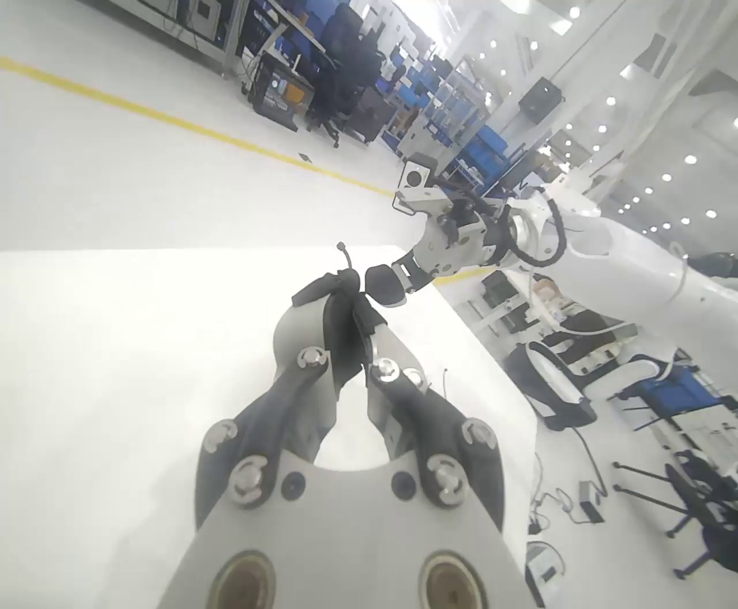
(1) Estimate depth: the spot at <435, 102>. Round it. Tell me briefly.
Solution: 483cm or so.
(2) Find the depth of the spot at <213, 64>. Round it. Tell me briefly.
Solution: The depth is 243cm.
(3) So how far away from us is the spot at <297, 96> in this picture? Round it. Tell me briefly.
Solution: Approximately 258cm.
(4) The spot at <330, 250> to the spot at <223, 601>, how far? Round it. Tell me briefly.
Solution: About 55cm, straight-line.
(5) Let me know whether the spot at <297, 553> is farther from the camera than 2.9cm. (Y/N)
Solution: Y
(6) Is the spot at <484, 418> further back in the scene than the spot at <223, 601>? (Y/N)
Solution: Y
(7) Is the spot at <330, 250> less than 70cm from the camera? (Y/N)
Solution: Y
